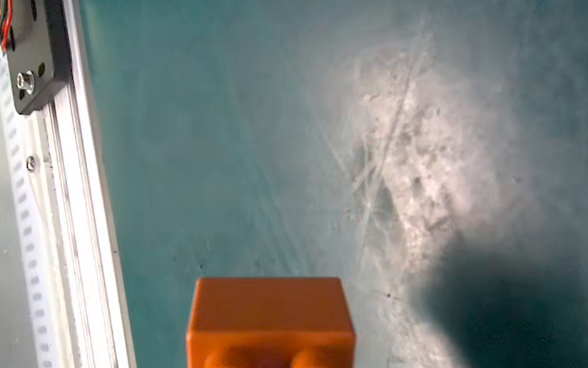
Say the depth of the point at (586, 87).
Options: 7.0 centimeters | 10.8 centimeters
10.8 centimeters

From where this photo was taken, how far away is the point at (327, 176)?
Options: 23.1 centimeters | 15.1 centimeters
15.1 centimeters

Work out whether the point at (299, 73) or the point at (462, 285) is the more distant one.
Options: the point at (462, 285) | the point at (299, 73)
the point at (299, 73)

